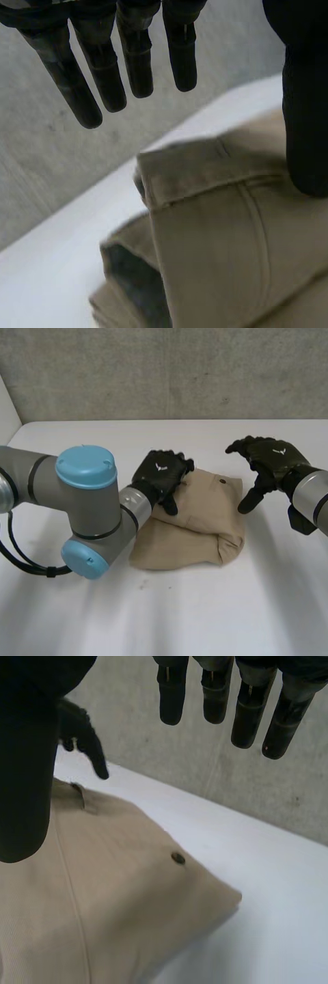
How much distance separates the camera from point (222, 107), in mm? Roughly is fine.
706 millimetres
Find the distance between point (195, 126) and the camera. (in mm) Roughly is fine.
659 millimetres
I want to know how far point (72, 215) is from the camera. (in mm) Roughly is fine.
508 millimetres
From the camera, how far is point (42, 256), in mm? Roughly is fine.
408 millimetres
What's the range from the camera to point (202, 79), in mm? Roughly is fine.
814 millimetres
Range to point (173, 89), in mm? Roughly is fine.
751 millimetres
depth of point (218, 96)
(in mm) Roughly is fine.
854 millimetres
